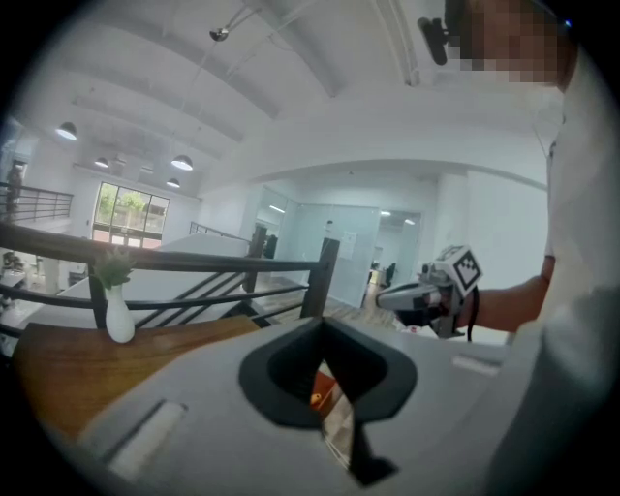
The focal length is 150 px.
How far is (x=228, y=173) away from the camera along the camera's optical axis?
360.0 centimetres

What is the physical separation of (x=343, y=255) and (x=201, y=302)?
348.1 centimetres

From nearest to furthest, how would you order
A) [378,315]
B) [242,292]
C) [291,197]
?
[242,292] → [378,315] → [291,197]

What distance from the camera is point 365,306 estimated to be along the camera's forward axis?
142.00 inches

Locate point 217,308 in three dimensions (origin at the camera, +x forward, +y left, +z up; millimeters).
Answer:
(1965, 1646, -1036)

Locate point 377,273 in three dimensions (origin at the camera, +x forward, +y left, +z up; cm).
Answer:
(643.9, -267.9, -135.4)

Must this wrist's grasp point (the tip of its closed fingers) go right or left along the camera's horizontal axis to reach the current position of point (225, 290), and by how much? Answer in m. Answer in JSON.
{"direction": "left", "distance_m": 1.580}

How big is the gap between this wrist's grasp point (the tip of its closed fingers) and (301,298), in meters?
3.54

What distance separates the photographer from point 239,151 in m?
3.48

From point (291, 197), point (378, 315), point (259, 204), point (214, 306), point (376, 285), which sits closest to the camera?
point (214, 306)

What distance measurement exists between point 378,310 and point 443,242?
7.946 ft

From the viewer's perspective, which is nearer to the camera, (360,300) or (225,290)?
(225,290)

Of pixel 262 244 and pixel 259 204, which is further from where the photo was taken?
pixel 259 204

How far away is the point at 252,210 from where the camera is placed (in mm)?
3481

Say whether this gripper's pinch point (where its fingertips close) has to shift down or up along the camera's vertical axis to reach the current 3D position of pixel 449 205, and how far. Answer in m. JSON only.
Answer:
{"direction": "up", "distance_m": 0.612}

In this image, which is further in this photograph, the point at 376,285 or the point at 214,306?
the point at 376,285

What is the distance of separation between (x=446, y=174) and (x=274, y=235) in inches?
183.44

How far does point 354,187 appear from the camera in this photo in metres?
3.87

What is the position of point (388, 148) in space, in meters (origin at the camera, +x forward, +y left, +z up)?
(1.349, -0.763, 1.058)

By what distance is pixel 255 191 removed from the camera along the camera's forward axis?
135.09 inches

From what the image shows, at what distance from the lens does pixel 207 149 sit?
369.8cm

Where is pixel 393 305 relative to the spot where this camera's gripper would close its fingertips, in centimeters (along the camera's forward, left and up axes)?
(10.9, -11.6, -4.9)

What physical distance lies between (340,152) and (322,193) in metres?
2.76

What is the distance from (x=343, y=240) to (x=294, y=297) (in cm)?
193.5

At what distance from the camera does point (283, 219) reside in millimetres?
4528

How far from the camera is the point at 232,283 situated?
89.20 inches

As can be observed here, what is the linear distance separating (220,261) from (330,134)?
2147mm
